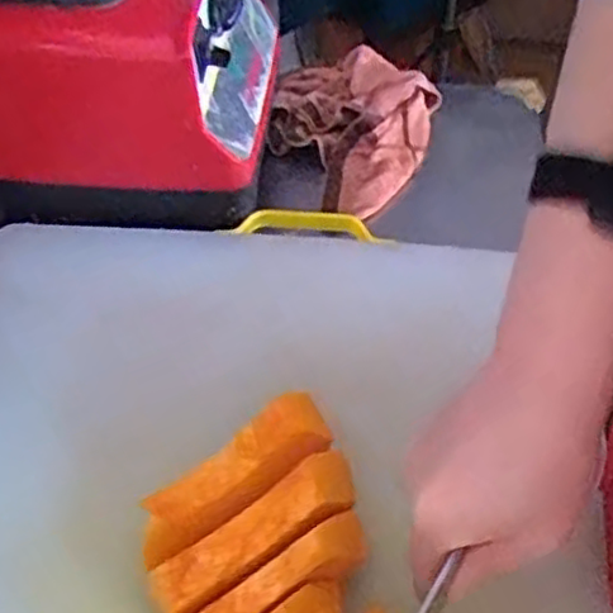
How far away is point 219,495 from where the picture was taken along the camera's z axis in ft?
1.294

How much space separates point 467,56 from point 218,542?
98.8 cm

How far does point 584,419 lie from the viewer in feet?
1.019

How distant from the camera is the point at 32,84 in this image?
52.0 cm

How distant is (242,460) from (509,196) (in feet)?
1.523

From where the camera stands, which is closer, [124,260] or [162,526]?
[162,526]

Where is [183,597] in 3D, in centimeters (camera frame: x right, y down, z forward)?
(-5.5, 13.0, 35.6)

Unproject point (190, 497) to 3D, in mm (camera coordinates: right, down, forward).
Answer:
(-56, 93, 390)

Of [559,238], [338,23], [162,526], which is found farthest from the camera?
[338,23]

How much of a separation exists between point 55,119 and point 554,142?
0.345m

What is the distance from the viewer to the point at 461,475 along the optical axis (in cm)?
31.2

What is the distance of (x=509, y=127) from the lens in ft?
2.437

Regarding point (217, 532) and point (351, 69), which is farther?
point (351, 69)

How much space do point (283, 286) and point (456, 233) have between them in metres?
0.283

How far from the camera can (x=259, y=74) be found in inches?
24.45

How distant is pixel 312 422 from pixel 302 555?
0.073 metres

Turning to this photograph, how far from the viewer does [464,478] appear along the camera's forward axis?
31.2 cm

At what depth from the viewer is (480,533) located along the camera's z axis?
0.311 metres

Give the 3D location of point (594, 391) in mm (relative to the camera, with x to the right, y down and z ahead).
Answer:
(112, 34, 310)

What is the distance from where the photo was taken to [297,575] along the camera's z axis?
1.185ft

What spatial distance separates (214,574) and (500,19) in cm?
102.9

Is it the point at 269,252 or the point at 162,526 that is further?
the point at 269,252

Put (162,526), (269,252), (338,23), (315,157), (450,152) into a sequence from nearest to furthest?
(162,526), (269,252), (315,157), (450,152), (338,23)
